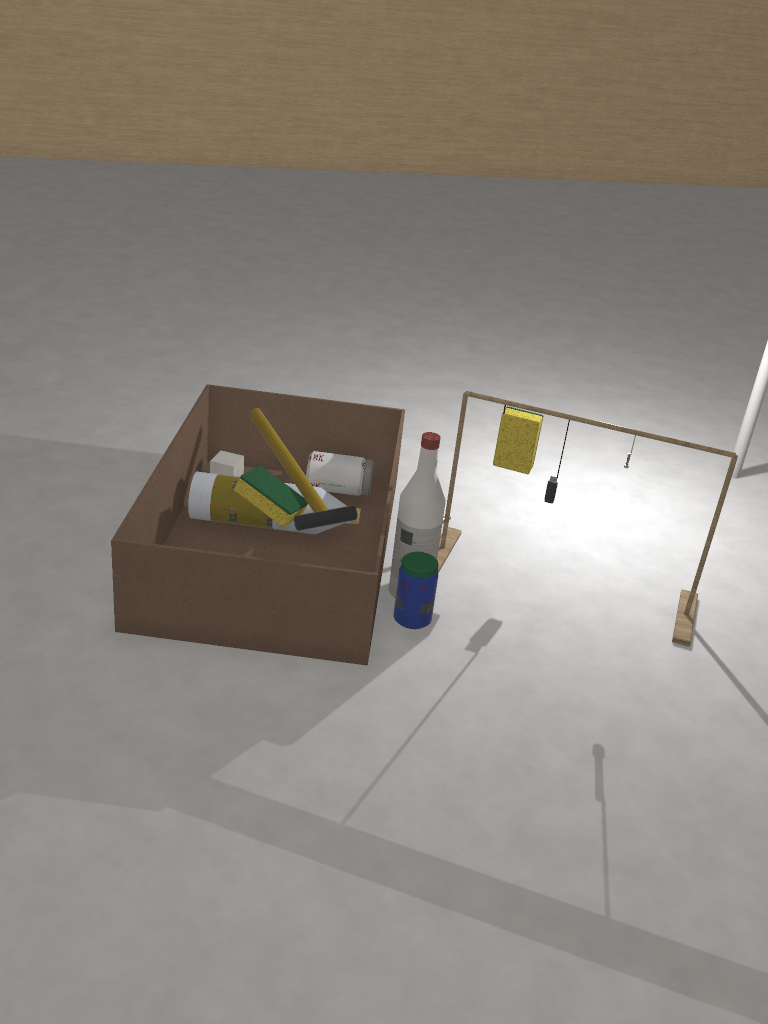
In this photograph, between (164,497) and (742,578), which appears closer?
(164,497)

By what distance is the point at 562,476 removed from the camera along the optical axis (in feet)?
7.213

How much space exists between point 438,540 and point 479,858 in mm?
574

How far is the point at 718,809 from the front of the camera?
1384mm

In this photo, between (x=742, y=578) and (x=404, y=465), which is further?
(x=404, y=465)

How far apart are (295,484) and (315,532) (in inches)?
3.86

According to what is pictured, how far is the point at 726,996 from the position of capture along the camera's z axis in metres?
1.136

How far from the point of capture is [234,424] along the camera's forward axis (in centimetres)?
205.1

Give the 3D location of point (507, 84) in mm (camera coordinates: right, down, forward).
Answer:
(565, -1955, 4621)

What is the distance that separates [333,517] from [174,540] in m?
0.299

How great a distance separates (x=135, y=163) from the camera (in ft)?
14.219

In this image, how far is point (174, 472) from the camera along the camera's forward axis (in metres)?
1.818

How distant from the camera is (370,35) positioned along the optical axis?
4352mm

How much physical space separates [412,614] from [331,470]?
0.443m

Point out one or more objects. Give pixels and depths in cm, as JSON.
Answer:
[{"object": "jar", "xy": [340, 473], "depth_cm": 198.1}, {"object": "sponge", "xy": [271, 495], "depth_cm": 176.4}]

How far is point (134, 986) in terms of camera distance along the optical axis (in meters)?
1.075

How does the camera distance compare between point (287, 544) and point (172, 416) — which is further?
point (172, 416)

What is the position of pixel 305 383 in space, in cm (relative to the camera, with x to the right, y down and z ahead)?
(-19.4, -31.7, 249.4)
